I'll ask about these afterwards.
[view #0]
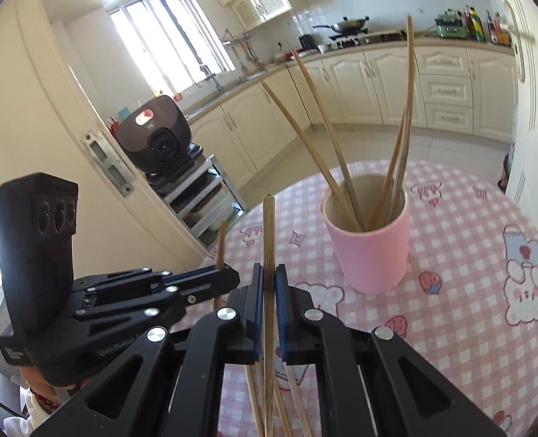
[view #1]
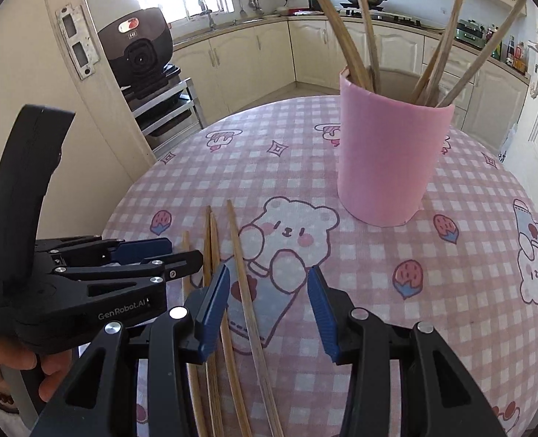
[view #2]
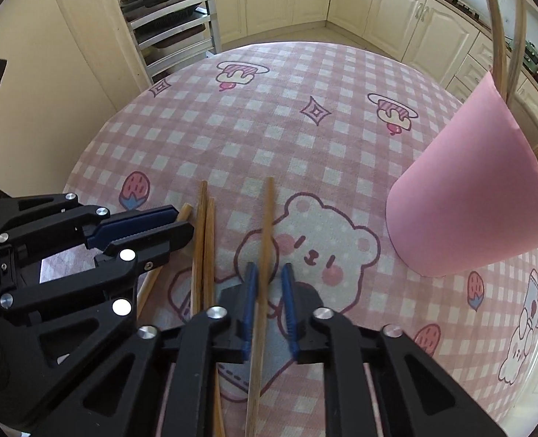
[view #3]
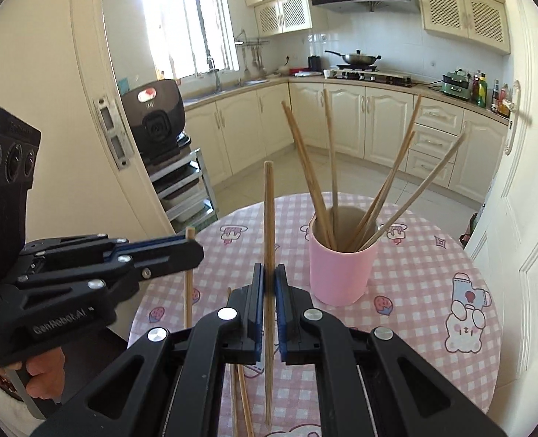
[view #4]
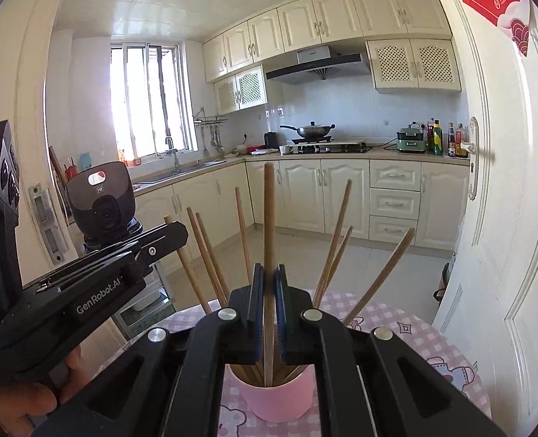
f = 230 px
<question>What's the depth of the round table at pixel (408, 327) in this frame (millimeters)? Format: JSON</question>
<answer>{"answer_mm": 269}</answer>
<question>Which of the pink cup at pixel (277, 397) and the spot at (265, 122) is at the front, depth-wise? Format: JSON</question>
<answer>{"answer": "pink cup at pixel (277, 397)"}</answer>
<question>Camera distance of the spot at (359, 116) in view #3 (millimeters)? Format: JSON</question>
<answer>{"answer_mm": 1638}</answer>
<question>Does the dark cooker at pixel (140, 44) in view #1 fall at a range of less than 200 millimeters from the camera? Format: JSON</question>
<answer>{"answer": false}</answer>
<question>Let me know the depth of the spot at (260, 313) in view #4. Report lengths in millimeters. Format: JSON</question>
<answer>{"answer_mm": 85}</answer>
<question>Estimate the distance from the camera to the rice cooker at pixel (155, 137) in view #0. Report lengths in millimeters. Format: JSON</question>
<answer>{"answer_mm": 717}</answer>
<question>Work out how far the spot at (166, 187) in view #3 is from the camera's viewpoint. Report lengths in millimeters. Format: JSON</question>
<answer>{"answer_mm": 874}</answer>
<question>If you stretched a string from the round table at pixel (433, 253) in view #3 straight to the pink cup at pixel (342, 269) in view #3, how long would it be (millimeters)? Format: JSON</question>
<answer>{"answer_mm": 211}</answer>
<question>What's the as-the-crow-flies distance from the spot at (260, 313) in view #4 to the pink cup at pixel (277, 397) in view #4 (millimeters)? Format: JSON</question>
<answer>{"answer_mm": 129}</answer>
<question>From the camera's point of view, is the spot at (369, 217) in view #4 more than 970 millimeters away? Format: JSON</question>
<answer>{"answer": true}</answer>
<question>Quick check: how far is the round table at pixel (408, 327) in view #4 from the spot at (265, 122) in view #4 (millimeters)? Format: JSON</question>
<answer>{"answer_mm": 2550}</answer>
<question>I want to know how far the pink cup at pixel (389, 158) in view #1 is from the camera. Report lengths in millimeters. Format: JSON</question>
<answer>{"answer_mm": 120}</answer>
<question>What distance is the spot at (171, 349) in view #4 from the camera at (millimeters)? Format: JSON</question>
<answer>{"answer_mm": 67}</answer>
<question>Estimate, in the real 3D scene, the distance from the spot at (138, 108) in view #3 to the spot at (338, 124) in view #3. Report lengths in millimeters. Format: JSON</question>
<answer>{"answer_mm": 1666}</answer>
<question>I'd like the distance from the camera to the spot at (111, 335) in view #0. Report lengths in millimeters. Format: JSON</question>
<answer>{"answer_mm": 75}</answer>
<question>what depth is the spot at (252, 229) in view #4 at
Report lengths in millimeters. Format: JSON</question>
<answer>{"answer_mm": 2379}</answer>
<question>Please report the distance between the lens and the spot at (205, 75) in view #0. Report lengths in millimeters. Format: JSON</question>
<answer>{"answer_mm": 1838}</answer>
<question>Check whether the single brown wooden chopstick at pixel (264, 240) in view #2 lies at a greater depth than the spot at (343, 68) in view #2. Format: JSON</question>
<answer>{"answer": false}</answer>
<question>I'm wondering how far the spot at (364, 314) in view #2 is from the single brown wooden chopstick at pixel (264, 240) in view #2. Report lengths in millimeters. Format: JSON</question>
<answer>{"answer_mm": 75}</answer>
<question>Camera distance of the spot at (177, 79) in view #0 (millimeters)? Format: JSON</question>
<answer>{"answer_mm": 1768}</answer>
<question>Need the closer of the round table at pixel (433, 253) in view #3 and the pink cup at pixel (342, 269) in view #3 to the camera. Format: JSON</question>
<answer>{"answer": "pink cup"}</answer>
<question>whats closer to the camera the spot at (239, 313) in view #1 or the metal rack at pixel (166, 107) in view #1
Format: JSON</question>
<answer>{"answer": "spot at (239, 313) in view #1"}</answer>
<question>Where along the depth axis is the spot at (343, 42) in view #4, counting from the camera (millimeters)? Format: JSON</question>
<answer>{"answer_mm": 1378}</answer>
